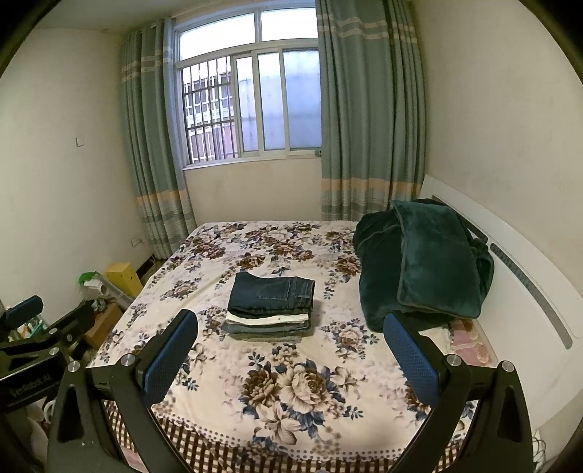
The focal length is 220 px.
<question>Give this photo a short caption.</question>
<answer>Open gripper jaws in front of a flower-patterned bed in a bright bedroom.</answer>
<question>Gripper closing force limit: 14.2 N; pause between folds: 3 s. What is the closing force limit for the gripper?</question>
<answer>The gripper's closing force limit is 14.2 N.</answer>
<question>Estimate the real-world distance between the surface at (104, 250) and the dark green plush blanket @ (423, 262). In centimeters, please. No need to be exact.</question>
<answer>247</answer>
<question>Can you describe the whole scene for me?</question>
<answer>A bed with a cream floral cover stands in a room with pale walls, with a small stack of folded dark fabric near its middle and a bulky dark green bundle on the right. Behind it is a tall window with grey-green curtains, and a few items, including a yellow box, sit on the left. Black gripper parts reach in from the bottom of the view.</answer>
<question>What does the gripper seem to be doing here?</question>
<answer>It seems to be handling or tidying folded clothes on a bed.</answer>
